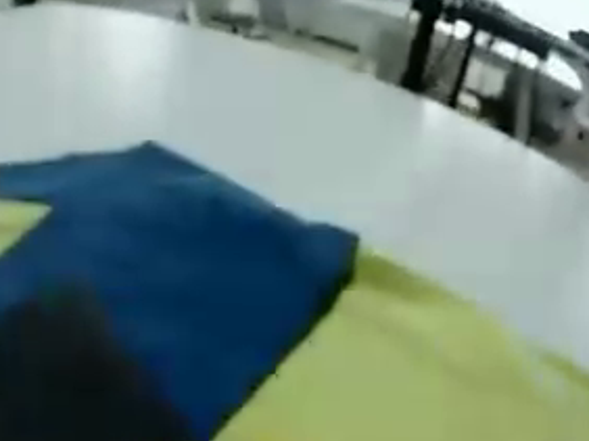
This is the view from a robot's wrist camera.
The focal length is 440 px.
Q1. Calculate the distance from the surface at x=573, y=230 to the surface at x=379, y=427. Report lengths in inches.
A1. 10.7 inches.

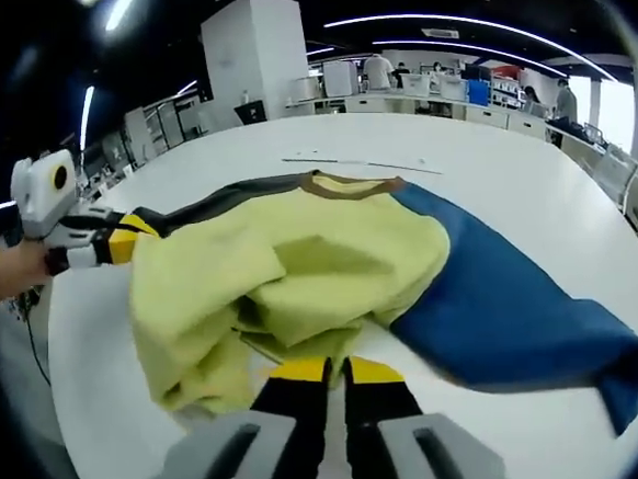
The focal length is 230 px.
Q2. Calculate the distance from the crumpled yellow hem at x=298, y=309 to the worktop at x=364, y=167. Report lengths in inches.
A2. 11.2 inches.

